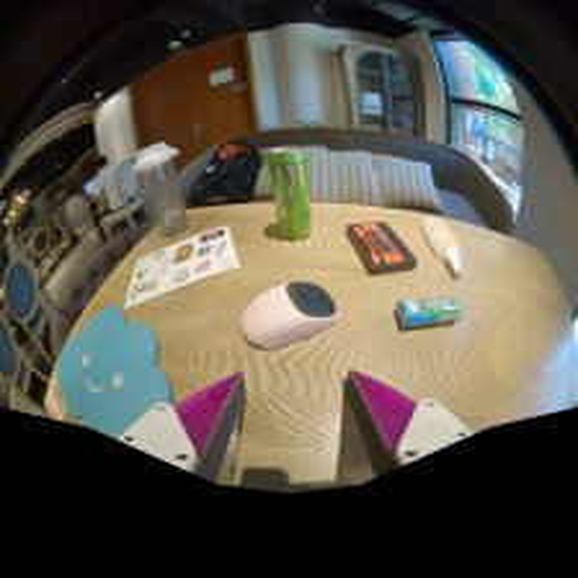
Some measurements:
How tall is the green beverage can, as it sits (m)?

0.145

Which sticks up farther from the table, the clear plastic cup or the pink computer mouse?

clear plastic cup

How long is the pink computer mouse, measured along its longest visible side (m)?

0.099

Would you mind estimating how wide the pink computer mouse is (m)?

0.060

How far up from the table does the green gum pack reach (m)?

0.022

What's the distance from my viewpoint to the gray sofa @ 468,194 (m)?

0.900

